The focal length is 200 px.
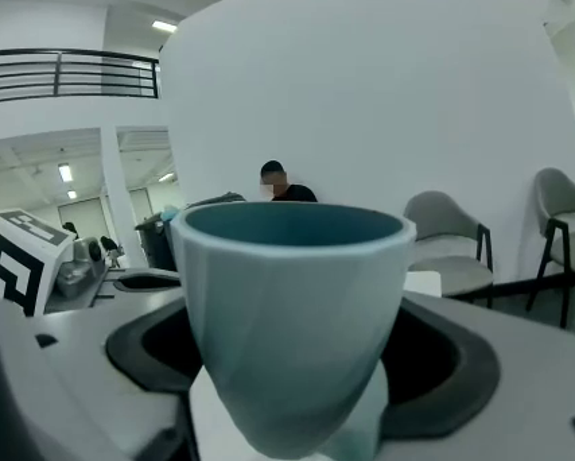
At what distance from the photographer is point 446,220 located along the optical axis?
99.9cm

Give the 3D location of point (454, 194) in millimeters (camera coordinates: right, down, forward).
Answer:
(972, -172, 976)

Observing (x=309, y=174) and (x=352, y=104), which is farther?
(x=309, y=174)

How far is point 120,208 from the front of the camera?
213.7cm

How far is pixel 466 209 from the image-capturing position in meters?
0.960

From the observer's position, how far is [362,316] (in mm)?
58

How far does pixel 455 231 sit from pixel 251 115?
1734 mm

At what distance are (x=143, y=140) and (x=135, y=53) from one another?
2769mm

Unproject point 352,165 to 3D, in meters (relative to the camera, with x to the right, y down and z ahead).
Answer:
(0.429, -0.422, 1.258)

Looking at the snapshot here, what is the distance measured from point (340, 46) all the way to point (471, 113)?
36.46 inches

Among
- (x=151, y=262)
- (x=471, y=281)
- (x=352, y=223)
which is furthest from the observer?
(x=151, y=262)

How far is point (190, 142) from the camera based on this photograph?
2.184 m

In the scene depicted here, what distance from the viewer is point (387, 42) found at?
83.0 cm

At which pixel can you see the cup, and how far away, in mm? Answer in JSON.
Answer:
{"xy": [294, 316], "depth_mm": 56}

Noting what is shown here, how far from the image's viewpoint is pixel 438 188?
1.016 m

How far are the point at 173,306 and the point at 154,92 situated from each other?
372.6 cm

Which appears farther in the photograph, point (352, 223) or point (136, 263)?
point (136, 263)

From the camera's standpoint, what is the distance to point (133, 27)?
2.565 m
